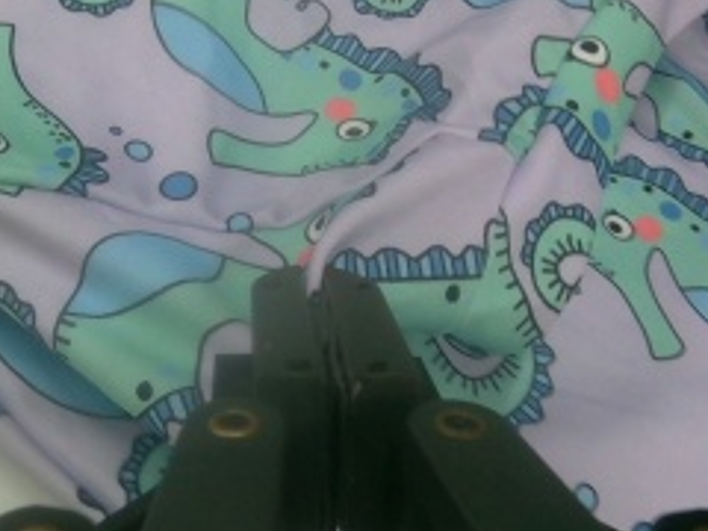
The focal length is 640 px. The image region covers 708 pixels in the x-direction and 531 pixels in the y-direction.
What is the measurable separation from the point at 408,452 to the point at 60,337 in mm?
58

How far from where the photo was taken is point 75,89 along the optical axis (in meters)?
0.142

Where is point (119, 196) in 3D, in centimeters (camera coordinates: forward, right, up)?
(12.7, -4.9, 1.4)

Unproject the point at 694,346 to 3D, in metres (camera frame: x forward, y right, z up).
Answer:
(0.182, 0.087, -0.021)

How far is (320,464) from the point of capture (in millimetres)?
79

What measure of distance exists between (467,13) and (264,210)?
86mm

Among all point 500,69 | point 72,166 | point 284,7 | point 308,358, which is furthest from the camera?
point 284,7

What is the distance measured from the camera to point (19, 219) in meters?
0.105

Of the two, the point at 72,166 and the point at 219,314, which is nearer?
the point at 219,314

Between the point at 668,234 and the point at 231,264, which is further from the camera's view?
the point at 668,234

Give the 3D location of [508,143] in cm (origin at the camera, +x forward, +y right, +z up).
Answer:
(13.1, 2.9, 2.4)

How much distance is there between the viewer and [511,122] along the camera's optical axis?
0.138 meters

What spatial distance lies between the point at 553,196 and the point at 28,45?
12.0 cm

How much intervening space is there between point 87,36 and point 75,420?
10.2 cm

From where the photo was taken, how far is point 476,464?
0.066 metres

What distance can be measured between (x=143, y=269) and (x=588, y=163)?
0.090m

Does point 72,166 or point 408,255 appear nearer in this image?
point 408,255

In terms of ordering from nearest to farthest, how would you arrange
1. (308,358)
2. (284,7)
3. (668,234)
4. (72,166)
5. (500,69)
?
(308,358), (72,166), (500,69), (284,7), (668,234)

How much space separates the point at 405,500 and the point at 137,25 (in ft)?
0.447

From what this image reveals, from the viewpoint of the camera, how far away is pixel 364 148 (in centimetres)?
15.4

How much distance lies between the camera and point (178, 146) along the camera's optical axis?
144 mm

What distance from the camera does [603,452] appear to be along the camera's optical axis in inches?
6.25

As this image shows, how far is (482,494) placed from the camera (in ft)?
0.203
